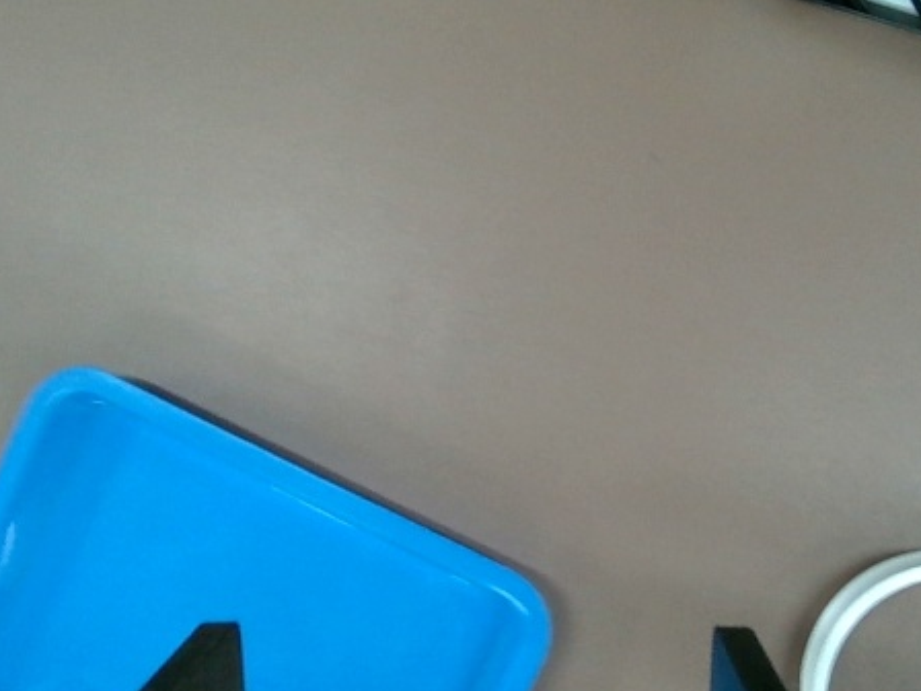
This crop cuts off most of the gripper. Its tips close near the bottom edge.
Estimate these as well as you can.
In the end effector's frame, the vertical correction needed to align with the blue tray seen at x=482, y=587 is 94 millimeters down.
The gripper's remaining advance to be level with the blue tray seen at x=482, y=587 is 301 millimeters.
